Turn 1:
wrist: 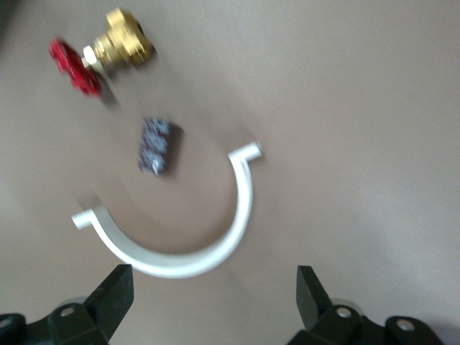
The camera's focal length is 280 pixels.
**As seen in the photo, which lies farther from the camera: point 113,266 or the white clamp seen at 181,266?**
Point 113,266.

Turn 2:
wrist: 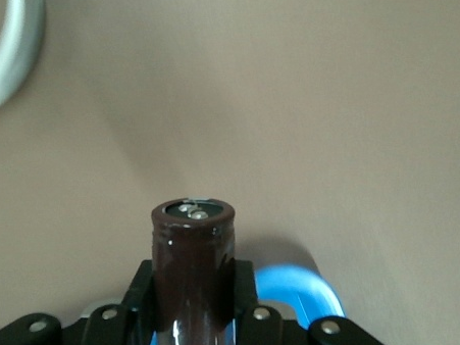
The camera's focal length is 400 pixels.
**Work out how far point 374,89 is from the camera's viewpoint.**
Approx. 26.4 cm.

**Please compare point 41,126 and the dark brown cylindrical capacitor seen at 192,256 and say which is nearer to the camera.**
The dark brown cylindrical capacitor seen at 192,256.

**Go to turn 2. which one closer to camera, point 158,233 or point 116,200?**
Point 158,233.

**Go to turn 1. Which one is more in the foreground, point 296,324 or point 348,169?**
Point 348,169.

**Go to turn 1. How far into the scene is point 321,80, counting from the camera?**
Approx. 23.7 cm.

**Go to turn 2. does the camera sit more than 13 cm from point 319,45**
Yes.

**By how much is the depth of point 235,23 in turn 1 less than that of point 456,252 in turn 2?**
3.9 cm.

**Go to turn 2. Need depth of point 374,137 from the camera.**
Approx. 26.9 cm.

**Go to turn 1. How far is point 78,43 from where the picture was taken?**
Approx. 26.5 cm.

